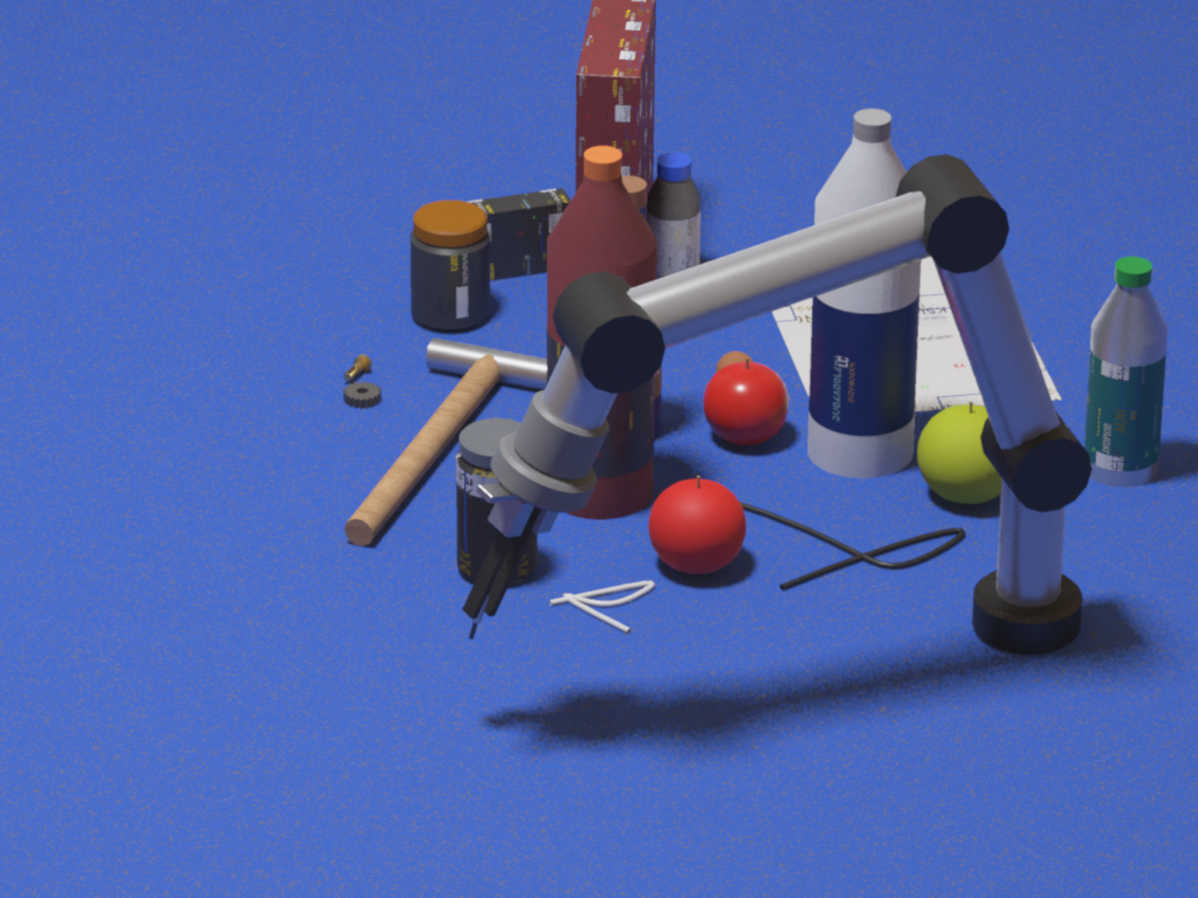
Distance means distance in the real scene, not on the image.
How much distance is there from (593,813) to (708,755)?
0.388 ft

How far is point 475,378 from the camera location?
183.12 inches

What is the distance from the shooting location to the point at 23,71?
520.9cm

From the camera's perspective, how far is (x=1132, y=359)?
4493 mm

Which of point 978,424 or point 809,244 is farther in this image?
point 978,424

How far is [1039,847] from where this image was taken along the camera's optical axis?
409.4 centimetres

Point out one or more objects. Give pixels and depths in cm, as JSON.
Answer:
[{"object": "bolt", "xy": [358, 366], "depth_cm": 469.7}, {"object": "bottle", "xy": [1126, 380], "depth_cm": 450.3}]

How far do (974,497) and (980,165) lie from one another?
63.4 centimetres

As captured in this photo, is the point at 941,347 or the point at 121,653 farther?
the point at 941,347

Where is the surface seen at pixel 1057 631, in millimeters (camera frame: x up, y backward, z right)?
(-142, -4318, 358)

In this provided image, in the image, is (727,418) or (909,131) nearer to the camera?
(727,418)

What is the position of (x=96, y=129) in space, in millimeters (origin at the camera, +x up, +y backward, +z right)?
(296, -5105, -464)

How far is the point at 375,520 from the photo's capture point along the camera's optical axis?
14.625ft

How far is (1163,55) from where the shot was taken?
17.253 ft

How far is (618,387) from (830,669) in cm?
36.0

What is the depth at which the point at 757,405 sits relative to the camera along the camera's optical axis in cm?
456.8

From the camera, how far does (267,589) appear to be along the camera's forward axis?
440.3 cm

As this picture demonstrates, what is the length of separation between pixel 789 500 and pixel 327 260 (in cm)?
57.1
